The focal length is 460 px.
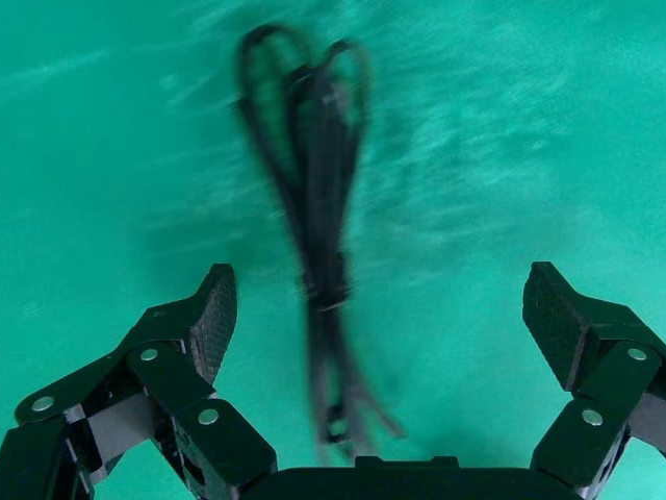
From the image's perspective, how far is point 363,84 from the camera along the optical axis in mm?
162

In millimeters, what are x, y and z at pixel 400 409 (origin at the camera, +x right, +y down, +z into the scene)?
(30, 71, 200)

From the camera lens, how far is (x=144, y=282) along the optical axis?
17.2 centimetres

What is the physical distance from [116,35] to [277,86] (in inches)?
2.09

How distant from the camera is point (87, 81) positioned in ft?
0.500

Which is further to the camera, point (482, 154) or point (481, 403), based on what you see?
point (481, 403)

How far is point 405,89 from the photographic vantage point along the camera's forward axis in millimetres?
164

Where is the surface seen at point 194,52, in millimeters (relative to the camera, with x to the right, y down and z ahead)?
(-46, -66, 153)

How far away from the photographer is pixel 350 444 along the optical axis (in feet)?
0.641

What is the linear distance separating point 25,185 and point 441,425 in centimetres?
19.1

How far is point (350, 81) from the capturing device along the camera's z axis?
0.161 meters

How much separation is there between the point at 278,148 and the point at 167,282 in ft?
0.214

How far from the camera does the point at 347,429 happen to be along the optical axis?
0.193 metres

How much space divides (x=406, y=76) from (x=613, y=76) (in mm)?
84

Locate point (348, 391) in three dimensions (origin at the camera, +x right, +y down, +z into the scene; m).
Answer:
(0.006, 0.059, 0.188)

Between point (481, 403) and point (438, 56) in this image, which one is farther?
point (481, 403)

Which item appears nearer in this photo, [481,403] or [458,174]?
[458,174]

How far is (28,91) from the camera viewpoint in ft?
0.496

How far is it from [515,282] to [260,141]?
11.9 centimetres

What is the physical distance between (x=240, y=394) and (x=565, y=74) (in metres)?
0.181

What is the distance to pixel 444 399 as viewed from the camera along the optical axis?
20.1cm
